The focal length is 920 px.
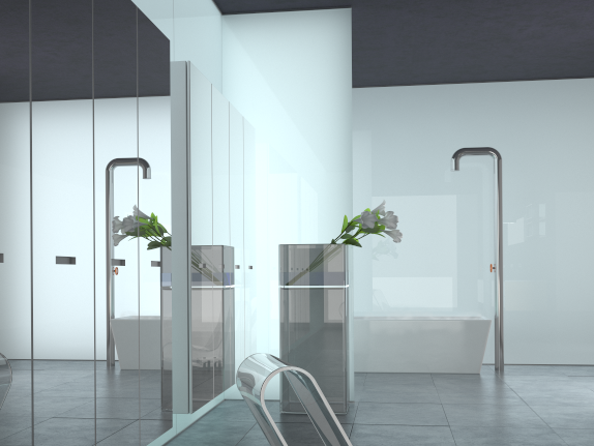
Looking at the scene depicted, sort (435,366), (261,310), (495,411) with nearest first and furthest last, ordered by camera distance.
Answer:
1. (495,411)
2. (261,310)
3. (435,366)

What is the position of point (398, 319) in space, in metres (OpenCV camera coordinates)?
(1.28, 1.21, 11.62)

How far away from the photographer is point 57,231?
3.41 metres

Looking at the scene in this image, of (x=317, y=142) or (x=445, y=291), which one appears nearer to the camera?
(x=317, y=142)

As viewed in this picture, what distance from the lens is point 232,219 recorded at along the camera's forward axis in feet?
23.7

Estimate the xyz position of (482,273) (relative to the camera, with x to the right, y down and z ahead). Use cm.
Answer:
(247, 68, 1246)

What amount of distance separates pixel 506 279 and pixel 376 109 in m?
2.89

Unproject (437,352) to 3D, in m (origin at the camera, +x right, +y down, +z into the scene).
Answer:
(1.71, 1.59, 11.30)

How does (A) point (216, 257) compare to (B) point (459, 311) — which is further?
(B) point (459, 311)

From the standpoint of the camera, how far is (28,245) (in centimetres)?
313

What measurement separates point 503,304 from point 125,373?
323 inches

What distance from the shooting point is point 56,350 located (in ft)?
11.1

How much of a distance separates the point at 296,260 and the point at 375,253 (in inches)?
184

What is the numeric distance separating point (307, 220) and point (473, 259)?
428 centimetres

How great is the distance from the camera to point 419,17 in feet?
30.8

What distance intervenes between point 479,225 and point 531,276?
96 centimetres

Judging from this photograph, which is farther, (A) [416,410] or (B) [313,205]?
(B) [313,205]

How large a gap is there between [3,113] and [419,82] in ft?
33.0

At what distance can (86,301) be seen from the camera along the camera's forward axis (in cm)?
372

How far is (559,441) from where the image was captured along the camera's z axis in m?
6.75

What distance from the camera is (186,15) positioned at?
24.7ft

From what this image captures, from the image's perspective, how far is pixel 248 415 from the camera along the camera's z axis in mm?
7908

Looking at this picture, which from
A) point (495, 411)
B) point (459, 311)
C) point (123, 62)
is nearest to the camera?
point (123, 62)
